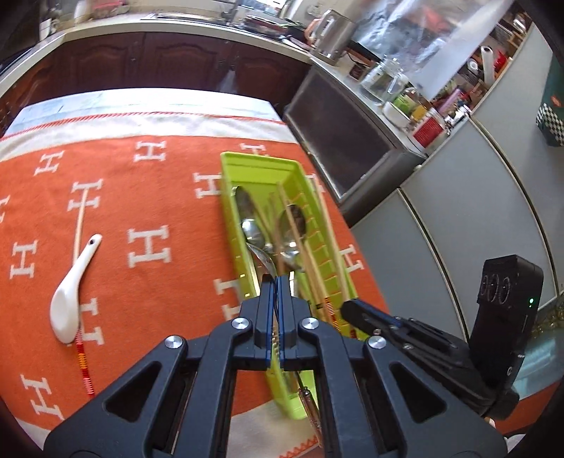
Which is closer: the cluttered counter at pixel (405, 91), the green utensil tray at pixel (230, 197)? Answer: Between the cluttered counter at pixel (405, 91) and the green utensil tray at pixel (230, 197), the lens is nearest to the green utensil tray.
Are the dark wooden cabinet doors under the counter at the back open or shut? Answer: shut
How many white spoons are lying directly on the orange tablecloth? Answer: one
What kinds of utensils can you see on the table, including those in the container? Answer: spoons and chopsticks
